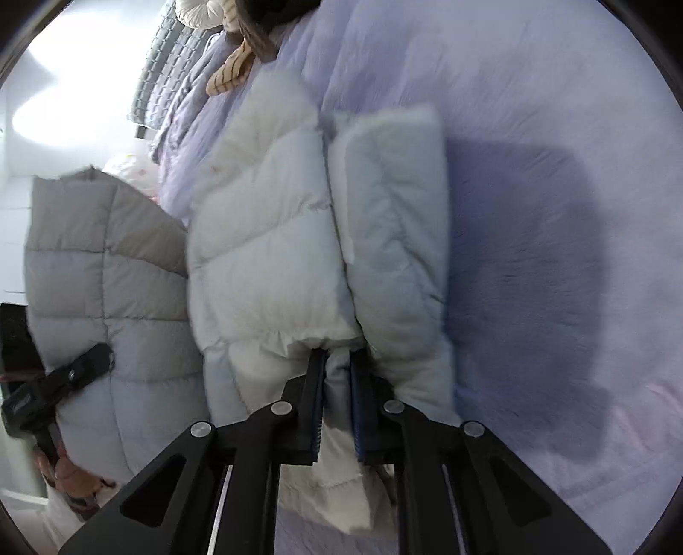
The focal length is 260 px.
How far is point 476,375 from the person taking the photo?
0.096 metres

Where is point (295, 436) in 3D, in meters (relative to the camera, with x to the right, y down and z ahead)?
(-0.012, 0.044, 0.069)

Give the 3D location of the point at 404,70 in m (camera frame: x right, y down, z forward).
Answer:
(0.040, -0.130, 0.110)

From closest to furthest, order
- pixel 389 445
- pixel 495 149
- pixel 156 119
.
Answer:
pixel 389 445, pixel 495 149, pixel 156 119

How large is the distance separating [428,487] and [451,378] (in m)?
0.064

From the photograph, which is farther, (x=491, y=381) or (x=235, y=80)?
(x=235, y=80)

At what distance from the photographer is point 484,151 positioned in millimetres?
90

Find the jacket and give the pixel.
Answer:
(273,238)

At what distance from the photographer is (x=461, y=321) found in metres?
0.103

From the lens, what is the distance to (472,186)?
96mm

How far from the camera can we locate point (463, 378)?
0.330 ft

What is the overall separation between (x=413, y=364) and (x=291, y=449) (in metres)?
0.066

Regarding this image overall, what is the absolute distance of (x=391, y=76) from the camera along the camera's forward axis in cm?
11.8

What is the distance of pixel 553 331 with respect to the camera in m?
0.072

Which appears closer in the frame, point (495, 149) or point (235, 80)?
point (495, 149)

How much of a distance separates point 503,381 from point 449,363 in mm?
26

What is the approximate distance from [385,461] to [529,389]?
0.064 meters

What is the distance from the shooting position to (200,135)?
63.1 centimetres

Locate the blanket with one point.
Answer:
(555,128)
